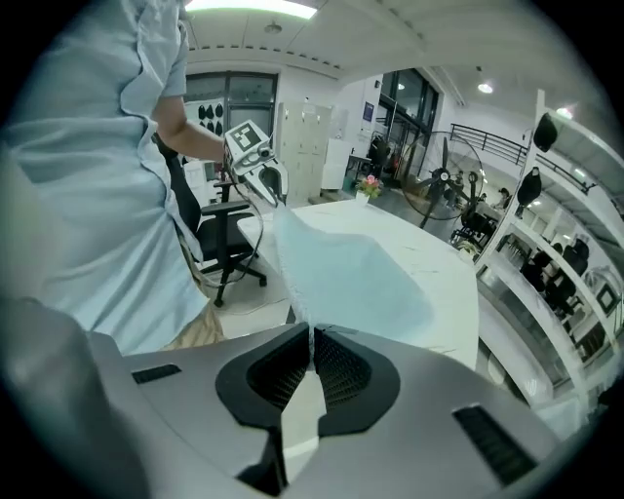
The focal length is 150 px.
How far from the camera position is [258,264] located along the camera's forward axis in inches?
53.74

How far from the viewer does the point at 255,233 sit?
39.7 cm

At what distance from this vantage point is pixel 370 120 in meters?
2.724

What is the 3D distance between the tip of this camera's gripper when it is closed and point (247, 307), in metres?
1.039

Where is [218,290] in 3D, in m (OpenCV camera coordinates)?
(-0.666, 0.270, 0.926)

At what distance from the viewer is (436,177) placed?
96.4cm

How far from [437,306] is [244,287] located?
1188 mm

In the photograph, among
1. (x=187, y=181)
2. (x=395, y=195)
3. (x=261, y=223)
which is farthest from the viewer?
(x=395, y=195)

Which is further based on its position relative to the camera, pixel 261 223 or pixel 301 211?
pixel 301 211

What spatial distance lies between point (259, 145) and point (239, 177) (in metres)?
0.085

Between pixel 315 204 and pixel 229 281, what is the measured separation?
6.964 ft

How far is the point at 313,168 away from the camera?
2.624m

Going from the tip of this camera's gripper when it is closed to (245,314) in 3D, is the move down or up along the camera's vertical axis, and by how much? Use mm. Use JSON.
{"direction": "down", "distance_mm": 373}

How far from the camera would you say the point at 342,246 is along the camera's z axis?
38.4cm

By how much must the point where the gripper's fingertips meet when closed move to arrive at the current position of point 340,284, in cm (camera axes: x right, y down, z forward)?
(6.3, 1.0, 18.3)

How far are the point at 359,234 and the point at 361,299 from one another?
26.2 centimetres

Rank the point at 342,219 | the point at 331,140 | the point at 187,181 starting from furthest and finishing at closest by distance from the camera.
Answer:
1. the point at 331,140
2. the point at 187,181
3. the point at 342,219

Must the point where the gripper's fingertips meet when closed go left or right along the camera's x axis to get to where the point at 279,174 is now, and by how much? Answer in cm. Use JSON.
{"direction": "left", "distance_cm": 7.1}

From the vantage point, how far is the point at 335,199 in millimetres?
2725

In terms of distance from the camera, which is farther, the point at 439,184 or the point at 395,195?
the point at 395,195

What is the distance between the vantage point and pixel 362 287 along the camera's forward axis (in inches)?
11.37

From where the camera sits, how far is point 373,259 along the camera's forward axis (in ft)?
1.211

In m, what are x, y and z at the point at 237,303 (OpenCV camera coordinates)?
(-0.550, 0.370, 0.977)

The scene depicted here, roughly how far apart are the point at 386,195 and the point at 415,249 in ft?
11.826

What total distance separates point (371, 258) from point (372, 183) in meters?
0.475

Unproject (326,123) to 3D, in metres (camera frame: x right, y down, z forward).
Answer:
(0.241, -2.359, 2.166)

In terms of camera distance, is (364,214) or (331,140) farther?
(331,140)
